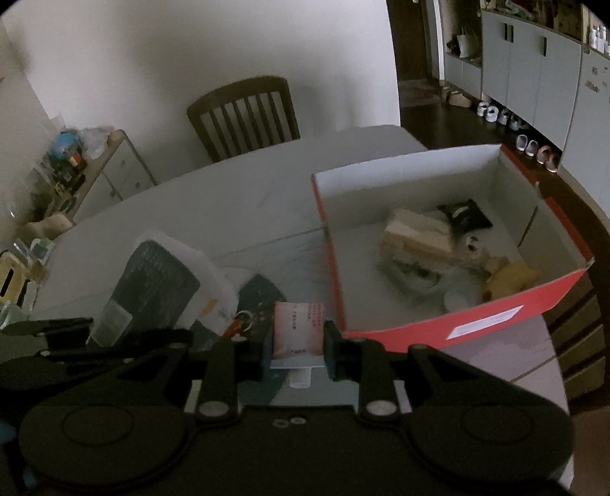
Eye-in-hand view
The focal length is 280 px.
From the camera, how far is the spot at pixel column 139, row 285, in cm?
Around 16.6 cm.
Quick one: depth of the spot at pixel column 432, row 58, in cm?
Around 213.3 cm.
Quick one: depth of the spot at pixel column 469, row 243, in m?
Around 0.307 m.
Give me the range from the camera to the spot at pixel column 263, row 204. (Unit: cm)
Around 49.0 cm.
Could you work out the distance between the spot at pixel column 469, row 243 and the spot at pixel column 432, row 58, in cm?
Around 298.5 cm.
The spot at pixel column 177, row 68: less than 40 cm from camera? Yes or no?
No.
